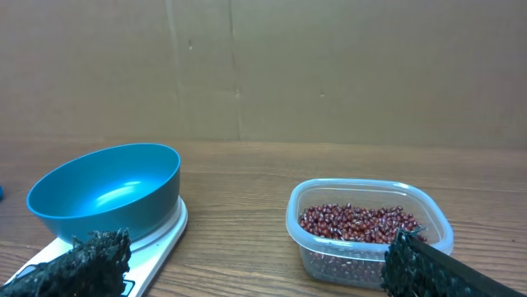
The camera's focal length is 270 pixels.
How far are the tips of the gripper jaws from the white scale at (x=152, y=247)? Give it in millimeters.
Distance is 270 mm.
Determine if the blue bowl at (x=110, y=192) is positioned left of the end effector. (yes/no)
yes
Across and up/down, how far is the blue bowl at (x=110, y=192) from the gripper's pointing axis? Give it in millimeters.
Go 220 mm left and 148 mm down.
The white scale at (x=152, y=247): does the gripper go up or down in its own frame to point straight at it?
Shift down.
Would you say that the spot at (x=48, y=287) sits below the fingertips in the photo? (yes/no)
Yes.
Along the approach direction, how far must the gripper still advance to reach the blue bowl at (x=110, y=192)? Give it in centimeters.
24.9 cm along the approach axis.
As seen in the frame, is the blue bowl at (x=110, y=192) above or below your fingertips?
The blue bowl at (x=110, y=192) appears above the fingertips in the frame.
